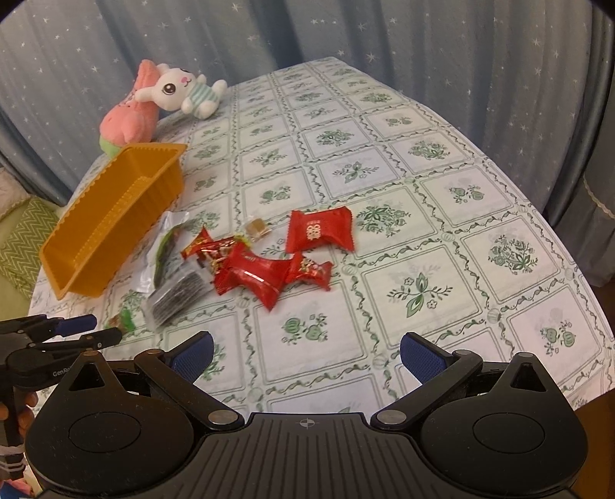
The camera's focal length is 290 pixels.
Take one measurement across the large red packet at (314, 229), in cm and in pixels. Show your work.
Actual size ≈ 6.3 cm
Edge pixels: (288, 231), (351, 228)
Size in pixels = sqrt((351 - 288)^2 + (231 - 228)^2) = 63 px
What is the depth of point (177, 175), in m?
0.372
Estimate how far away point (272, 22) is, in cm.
58.0
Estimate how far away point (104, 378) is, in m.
0.061
